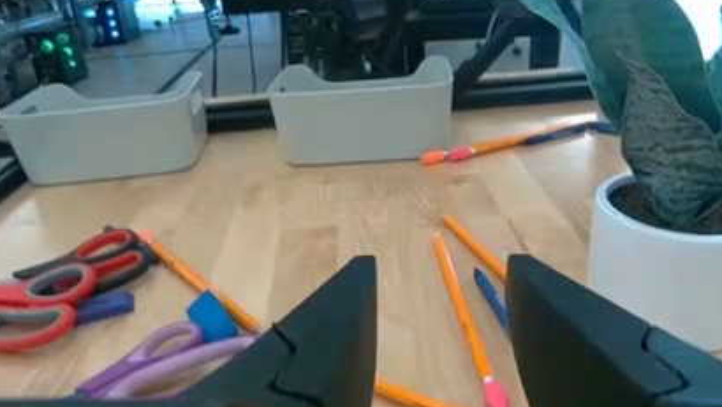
The pencil at column 490, row 388 and the blue eraser at column 208, row 318 differ in distance from the gripper's fingertips, and the farther object is the blue eraser.
The way the dark blue pen at column 486, row 288 must go, vertically in the frame, to land at the pencil at column 490, row 388 is down.
To place the dark blue pen at column 486, row 288 at the scissors at column 147, row 370, the robot would have to move it horizontally to the left in the image.
